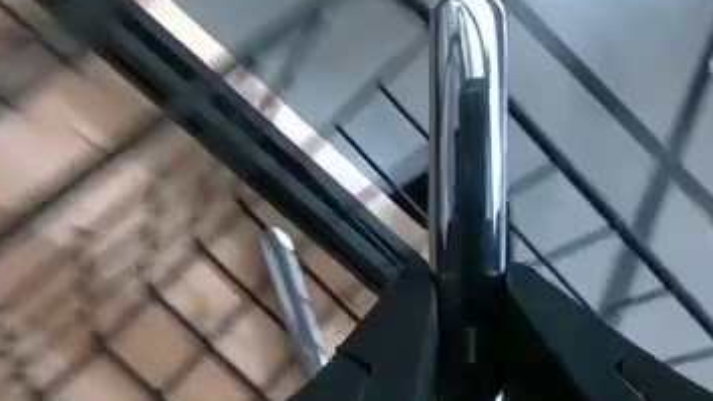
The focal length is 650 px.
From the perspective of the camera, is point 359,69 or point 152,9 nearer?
point 152,9

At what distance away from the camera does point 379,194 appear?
30.1cm

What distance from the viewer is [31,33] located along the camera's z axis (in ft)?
0.87

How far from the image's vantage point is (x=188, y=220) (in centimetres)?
26.9

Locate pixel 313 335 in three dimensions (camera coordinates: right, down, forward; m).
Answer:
(-0.017, 0.056, 0.276)

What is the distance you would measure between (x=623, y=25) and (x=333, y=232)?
6.261 ft

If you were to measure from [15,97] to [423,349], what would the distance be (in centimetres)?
23.3

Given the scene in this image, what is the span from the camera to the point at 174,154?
0.902 feet

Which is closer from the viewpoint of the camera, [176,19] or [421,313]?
[421,313]

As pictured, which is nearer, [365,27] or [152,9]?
[152,9]

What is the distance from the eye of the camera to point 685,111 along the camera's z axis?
1916mm

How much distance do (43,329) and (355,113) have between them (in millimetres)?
1164

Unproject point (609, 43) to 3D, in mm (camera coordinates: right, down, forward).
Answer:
(748, -465, 1851)

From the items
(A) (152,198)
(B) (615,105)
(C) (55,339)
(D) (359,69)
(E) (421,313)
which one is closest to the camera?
(E) (421,313)

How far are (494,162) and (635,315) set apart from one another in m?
1.63

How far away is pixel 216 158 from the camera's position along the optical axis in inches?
11.10

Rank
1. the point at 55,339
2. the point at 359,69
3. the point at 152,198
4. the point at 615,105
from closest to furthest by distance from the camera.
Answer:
the point at 55,339 < the point at 152,198 < the point at 359,69 < the point at 615,105

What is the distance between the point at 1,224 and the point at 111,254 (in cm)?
3.8

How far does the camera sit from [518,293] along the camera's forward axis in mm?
90

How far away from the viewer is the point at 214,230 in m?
0.27

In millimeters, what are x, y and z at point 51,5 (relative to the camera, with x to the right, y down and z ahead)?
(-123, -79, 269)

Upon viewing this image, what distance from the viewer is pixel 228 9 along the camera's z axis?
131.4 cm
